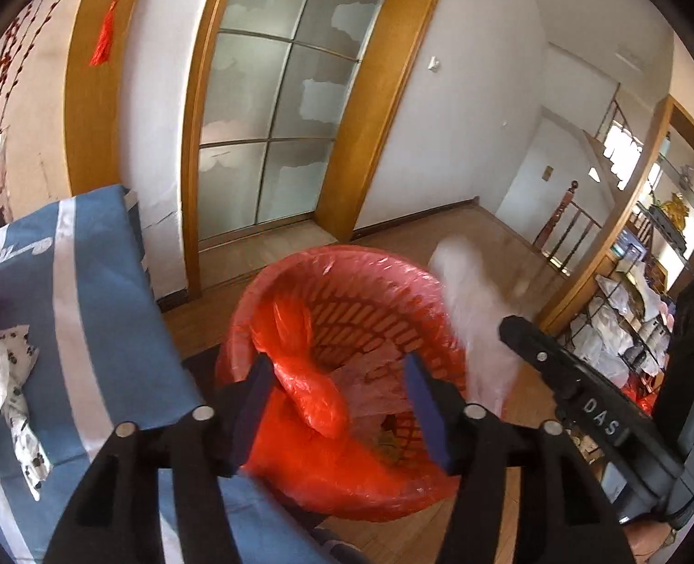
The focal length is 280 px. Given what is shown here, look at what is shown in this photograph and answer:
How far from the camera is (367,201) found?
1630mm

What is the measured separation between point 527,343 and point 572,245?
4.219 m

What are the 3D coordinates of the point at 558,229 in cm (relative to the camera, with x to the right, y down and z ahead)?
(302.4, -76.8, 315.2)

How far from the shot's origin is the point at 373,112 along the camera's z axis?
4.114 feet

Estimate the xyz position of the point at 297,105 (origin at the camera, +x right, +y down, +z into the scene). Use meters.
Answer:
(-0.232, -0.858, 1.157)

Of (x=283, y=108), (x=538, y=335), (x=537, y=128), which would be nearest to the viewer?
(x=538, y=335)

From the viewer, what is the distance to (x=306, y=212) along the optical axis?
1.755 metres

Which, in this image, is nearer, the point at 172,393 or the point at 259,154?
the point at 172,393

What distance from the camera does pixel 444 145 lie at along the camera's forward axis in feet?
6.042

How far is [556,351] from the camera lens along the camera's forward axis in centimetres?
11.7

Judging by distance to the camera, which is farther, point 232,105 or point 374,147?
point 374,147

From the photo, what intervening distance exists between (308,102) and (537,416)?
1.996 meters

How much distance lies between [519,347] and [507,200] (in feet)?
17.232

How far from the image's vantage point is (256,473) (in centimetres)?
13.3

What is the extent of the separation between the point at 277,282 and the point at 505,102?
314.0cm

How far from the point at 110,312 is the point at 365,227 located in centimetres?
171.5

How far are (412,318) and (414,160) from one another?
63.62 inches

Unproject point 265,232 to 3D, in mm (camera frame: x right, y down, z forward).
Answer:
(-476, -288, 1581)

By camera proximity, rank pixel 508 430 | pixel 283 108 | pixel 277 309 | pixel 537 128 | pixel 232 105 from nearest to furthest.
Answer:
pixel 508 430 < pixel 277 309 < pixel 232 105 < pixel 283 108 < pixel 537 128

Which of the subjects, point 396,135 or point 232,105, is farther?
point 396,135

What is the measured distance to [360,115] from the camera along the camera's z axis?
1308 millimetres

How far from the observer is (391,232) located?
2.046 m

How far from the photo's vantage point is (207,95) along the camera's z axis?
2.684ft
